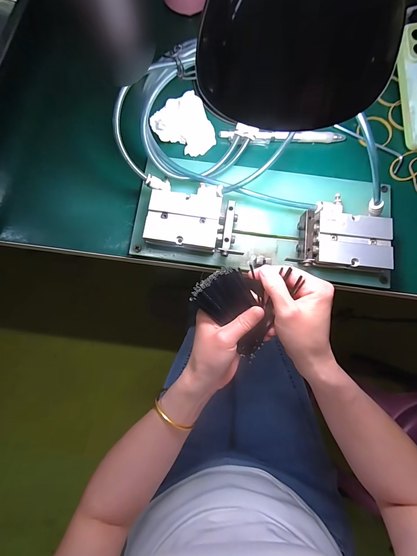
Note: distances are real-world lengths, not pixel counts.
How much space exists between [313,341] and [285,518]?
0.865ft

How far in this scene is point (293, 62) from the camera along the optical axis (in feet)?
0.44

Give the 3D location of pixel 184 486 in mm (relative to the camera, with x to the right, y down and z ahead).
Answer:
(-36, 316, 391)

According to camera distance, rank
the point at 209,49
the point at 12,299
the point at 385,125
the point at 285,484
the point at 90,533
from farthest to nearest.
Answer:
1. the point at 12,299
2. the point at 285,484
3. the point at 385,125
4. the point at 90,533
5. the point at 209,49

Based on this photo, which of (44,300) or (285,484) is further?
(44,300)

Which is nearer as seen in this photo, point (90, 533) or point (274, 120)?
point (274, 120)

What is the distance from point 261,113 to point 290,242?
0.15 m

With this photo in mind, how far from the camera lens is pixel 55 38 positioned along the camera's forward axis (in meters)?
0.31

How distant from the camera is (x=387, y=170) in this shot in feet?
1.02

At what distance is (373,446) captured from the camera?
0.27 m

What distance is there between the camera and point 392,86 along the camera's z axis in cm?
32.4

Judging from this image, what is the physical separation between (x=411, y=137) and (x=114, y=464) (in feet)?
1.68

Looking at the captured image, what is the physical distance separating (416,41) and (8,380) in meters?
1.62

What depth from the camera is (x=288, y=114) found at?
149 mm

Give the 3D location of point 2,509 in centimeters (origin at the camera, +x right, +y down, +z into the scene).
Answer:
(-80.5, 90.4, 100.4)

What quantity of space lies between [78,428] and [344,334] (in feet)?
4.14

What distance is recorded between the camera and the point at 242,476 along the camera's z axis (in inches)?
15.13

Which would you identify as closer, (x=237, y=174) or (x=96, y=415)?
(x=237, y=174)

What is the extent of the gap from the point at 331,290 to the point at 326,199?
10.8 centimetres

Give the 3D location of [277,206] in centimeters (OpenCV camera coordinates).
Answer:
(7.6, -7.9, 28.5)

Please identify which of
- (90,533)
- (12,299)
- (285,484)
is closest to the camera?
(90,533)

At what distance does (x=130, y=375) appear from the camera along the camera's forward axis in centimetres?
139.5

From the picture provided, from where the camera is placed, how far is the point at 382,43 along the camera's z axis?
0.13 meters
